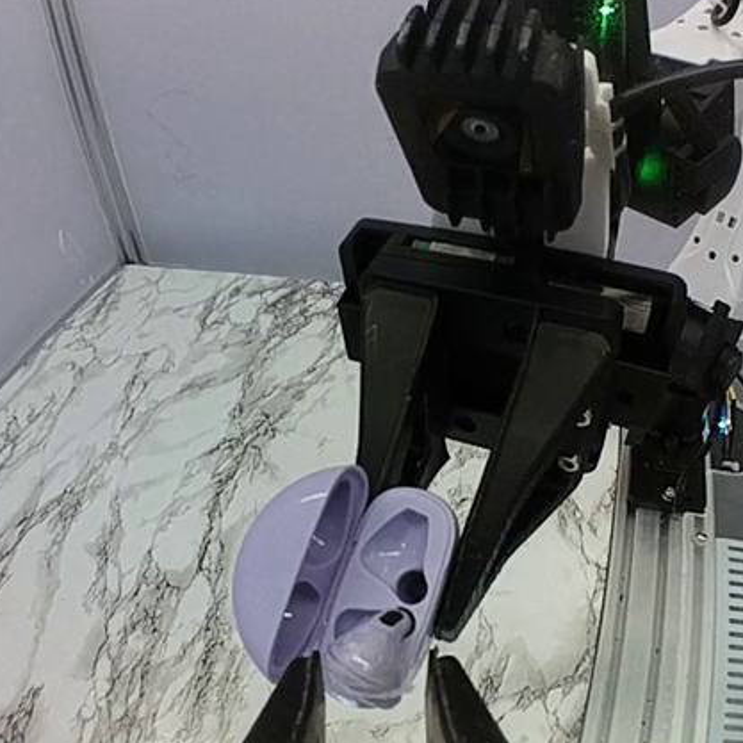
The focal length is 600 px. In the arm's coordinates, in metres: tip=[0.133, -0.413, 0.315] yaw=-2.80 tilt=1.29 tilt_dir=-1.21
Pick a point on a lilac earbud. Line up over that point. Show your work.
Lilac earbud: at (369, 651)
Going straight down, the gripper lands at: (384, 719)
Gap right in the picture ≈ -0.001 m
Gap up in the picture ≈ 0.011 m
Picture right, in the arm's axes = (cos(yaw), sin(yaw)) = (cos(-2.80), sin(-2.80)) = (-0.942, -0.335)
Picture up, in the arm's axes = (-sin(yaw), cos(yaw)) = (0.335, -0.942)
Move = gap right × picture right + gap up × picture up = -0.001 × (-0.942, -0.335) + 0.011 × (0.335, -0.942) = (0.005, -0.010) m
Goal = tip + move = (0.133, -0.413) + (0.005, -0.010) = (0.138, -0.423) m
Length of the move = √(0.005² + (-0.010)²) = 0.011 m
Already lined up (within 0.02 m)? 0.011 < 0.02, so yes
